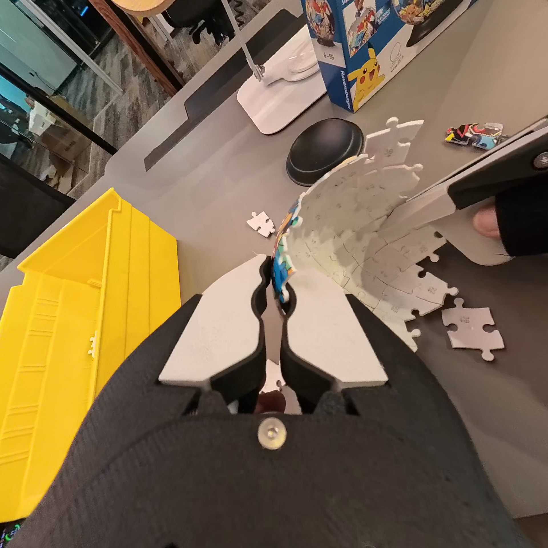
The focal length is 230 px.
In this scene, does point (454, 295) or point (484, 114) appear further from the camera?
point (484, 114)

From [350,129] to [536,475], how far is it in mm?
299

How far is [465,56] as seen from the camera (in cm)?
22.6

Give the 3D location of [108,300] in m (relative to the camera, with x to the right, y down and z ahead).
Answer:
(-0.147, 0.023, 0.203)

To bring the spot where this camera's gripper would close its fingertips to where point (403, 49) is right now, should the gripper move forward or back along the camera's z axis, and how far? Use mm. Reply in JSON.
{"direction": "forward", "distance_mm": 96}

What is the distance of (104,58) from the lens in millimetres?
4111

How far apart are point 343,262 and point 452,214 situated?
0.072m

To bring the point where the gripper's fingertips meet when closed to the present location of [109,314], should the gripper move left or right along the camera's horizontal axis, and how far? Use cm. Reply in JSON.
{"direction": "left", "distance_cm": 14.3}

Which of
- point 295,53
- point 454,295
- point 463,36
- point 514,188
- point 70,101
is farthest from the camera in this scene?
point 70,101

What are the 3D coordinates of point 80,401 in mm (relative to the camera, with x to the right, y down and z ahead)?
(-263, 173, 313)

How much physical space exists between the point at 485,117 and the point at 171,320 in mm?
291

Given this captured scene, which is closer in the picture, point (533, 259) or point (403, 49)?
point (533, 259)

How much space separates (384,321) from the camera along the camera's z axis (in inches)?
6.89

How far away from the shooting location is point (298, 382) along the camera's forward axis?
71mm

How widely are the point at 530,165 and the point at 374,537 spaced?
13.8 centimetres

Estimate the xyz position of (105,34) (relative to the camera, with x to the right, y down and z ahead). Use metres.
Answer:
(-3.043, -4.309, 4.144)

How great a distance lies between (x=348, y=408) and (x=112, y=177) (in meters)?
0.683

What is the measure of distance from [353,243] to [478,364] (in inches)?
4.46

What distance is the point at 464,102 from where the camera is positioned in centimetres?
21.1

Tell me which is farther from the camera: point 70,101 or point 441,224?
point 70,101

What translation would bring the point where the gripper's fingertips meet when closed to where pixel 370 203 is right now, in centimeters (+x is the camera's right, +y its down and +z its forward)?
(6.6, -3.8, 1.4)

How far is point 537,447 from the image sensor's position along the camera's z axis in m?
0.128

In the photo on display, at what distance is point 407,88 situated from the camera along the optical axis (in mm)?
245

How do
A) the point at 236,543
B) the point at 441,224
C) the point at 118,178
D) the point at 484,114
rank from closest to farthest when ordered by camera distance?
the point at 236,543
the point at 441,224
the point at 484,114
the point at 118,178

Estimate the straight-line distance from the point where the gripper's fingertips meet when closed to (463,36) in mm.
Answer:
315

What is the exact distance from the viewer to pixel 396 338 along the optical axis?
7.5cm

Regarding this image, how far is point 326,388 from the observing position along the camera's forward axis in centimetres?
6.4
